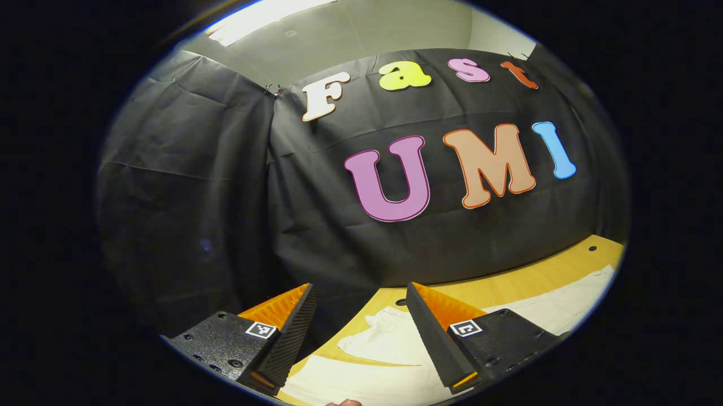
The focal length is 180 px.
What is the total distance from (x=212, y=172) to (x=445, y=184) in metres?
0.832

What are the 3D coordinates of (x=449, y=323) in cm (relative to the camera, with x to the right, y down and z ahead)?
(4.8, 7.2, 7.0)

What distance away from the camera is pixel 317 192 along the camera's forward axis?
690mm

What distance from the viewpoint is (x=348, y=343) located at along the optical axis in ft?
1.101

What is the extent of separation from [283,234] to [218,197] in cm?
33.7

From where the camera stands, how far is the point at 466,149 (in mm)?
512

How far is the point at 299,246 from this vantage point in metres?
0.728

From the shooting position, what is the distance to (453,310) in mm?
84

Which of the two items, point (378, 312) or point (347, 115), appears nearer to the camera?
point (378, 312)

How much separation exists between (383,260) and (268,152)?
75.5 cm

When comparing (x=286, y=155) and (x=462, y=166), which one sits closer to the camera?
(x=462, y=166)

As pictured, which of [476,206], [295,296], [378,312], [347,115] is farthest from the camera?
[347,115]

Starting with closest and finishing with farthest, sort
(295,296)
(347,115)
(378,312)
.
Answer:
(295,296) → (378,312) → (347,115)

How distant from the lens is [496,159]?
47.3 centimetres

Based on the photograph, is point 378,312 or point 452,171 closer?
point 378,312

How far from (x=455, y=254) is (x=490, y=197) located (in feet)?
0.844

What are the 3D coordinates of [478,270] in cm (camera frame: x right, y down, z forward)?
(44.1, 27.3, 53.7)

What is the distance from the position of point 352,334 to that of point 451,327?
0.470 meters

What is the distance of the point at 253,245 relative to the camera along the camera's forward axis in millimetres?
623

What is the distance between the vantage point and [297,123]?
71.7 centimetres

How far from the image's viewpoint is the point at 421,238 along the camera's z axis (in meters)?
0.607

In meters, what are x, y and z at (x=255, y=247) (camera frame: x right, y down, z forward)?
(-0.429, 0.185, 0.627)

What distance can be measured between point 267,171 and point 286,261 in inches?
18.96
